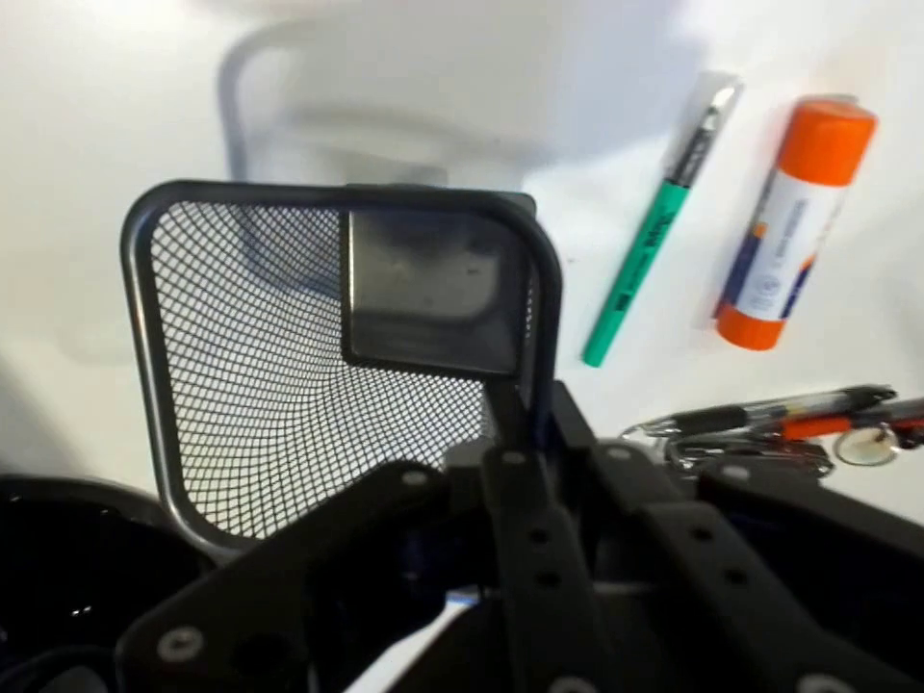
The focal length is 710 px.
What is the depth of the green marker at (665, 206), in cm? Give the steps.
Actual size ≈ 13.0 cm
Edges: (587, 364), (726, 87)
Apparent size = √((726 − 587)² + (364 − 87)²) = 310 px
Depth = focal length × actual size / apparent size = 710 × 13.0 / 310 = 29.8 cm
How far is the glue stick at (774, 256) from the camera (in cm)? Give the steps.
Actual size ≈ 10.8 cm
Edges: (736, 344), (842, 100)
Apparent size = √((842 − 736)² + (344 − 100)²) = 266 px
Depth = focal length × actual size / apparent size = 710 × 10.8 / 266 = 28.8 cm
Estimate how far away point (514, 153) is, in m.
0.27
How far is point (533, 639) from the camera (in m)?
0.08
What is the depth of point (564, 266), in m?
0.31
